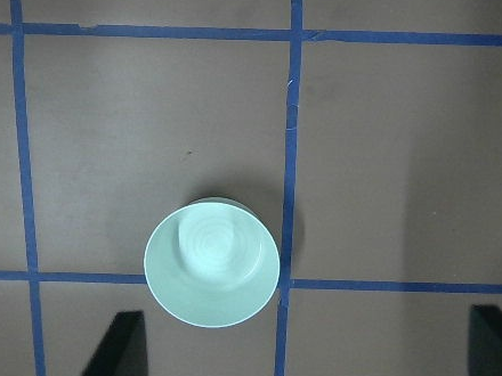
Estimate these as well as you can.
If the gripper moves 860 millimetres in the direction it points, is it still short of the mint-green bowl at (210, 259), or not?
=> No
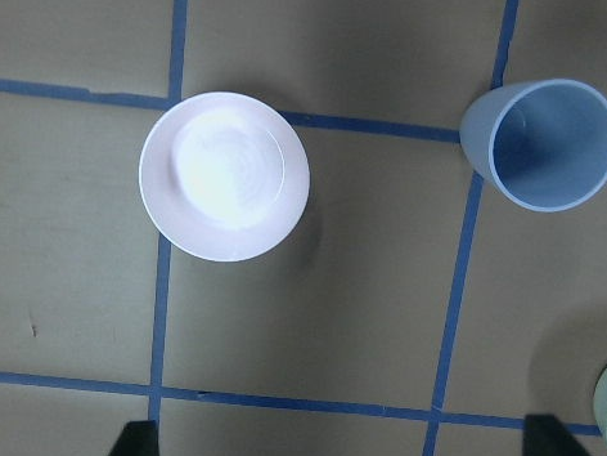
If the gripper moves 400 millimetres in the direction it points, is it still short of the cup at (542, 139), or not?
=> No
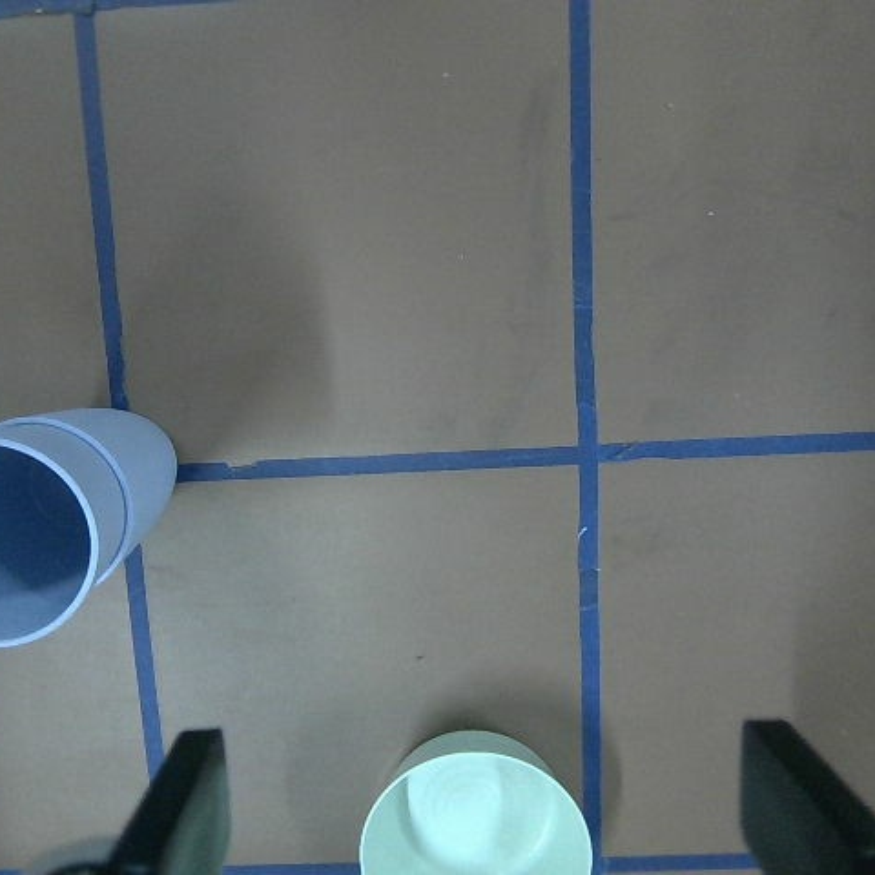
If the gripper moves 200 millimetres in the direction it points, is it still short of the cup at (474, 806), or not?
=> Yes
